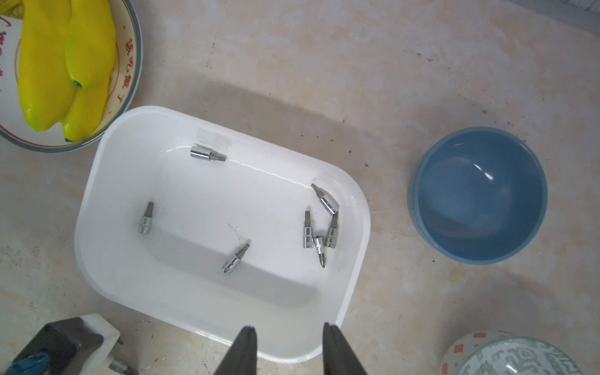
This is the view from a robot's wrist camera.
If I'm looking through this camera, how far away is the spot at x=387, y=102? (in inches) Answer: 10.1 in
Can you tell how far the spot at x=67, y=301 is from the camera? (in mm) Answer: 249 mm
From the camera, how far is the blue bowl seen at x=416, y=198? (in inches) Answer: 8.2 in
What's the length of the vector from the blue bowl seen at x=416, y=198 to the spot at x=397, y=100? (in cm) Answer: 11.0 cm
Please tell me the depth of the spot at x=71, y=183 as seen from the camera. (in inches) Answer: 10.0 in
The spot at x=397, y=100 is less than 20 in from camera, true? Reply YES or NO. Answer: YES
